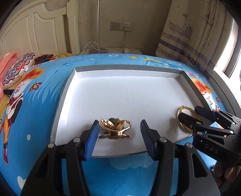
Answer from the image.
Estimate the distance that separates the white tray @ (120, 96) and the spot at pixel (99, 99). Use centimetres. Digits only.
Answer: 3.9
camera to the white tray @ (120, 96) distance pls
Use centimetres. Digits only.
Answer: 17.5
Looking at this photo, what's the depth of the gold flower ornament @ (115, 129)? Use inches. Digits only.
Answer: 4.6
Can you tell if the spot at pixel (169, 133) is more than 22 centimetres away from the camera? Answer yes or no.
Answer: no
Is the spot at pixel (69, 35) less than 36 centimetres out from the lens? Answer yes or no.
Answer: no
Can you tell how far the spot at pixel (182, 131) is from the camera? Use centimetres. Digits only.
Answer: 13.4
